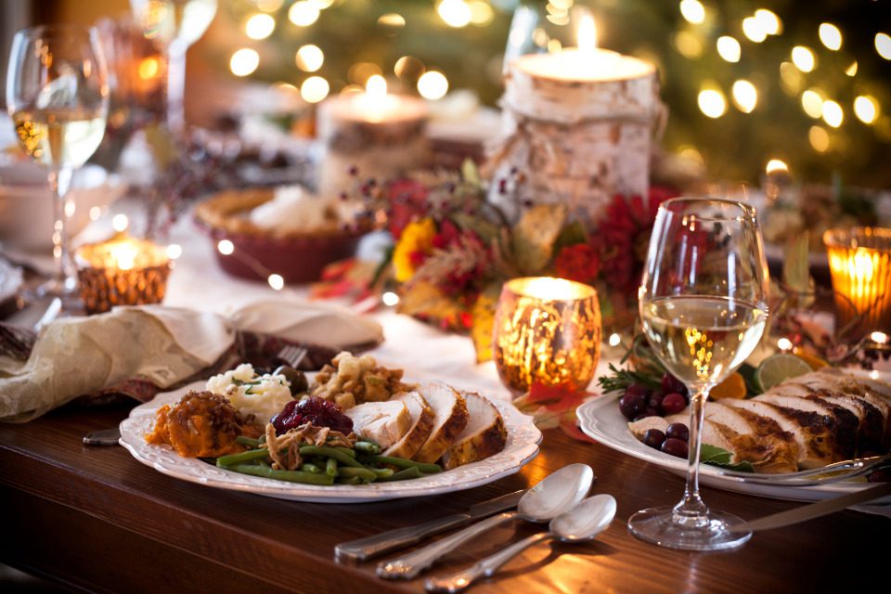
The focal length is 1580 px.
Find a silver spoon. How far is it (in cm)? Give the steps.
Location: (527, 509)
Opposite edges: (380, 575), (592, 475)
Span in the image = sqrt((592 - 380)^2 + (575 - 475)^2) = 234 px
Real span: about 15.4 cm
Distance = focal length * real span / span in the image = 1580 * 15.4 / 234 = 104.0 cm
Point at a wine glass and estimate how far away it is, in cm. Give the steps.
Location: (701, 337)
Opposite edges: (687, 548), (709, 200)
Span in the image = sqrt((709 - 687)^2 + (548 - 200)^2) = 349 px
Real span: about 22.0 cm
Distance = focal length * real span / span in the image = 1580 * 22.0 / 349 = 99.6 cm
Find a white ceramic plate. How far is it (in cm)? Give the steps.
Location: (332, 493)
Opposite edges: (121, 441), (522, 467)
Span in the image = sqrt((522 - 121)^2 + (467 - 441)^2) = 402 px
Real span: about 26.5 cm
Distance = focal length * real span / span in the image = 1580 * 26.5 / 402 = 104.2 cm
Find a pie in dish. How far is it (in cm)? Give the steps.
Location: (281, 232)
Opposite edges: (200, 226), (370, 230)
Span in the image = sqrt((370 - 200)^2 + (230 - 226)^2) = 170 px
Real span: about 17.7 cm
Distance = focal length * real span / span in the image = 1580 * 17.7 / 170 = 164.5 cm
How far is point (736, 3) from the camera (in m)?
2.24
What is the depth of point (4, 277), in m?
1.44
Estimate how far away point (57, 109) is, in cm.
139.6
